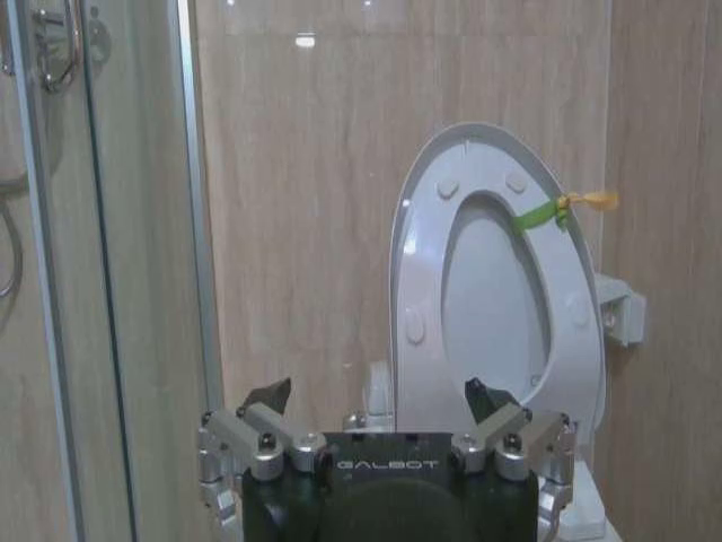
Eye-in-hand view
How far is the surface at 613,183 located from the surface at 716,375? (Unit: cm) About 42.5 cm, straight-line.
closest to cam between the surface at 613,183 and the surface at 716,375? The surface at 716,375 is closer to the camera.
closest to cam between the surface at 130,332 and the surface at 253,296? The surface at 130,332 is nearer the lens.
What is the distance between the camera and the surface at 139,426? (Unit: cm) Approximately 65.8 cm.
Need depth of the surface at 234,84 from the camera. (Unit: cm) 90.3 cm.
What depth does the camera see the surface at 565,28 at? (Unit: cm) Close to 95.4 cm.
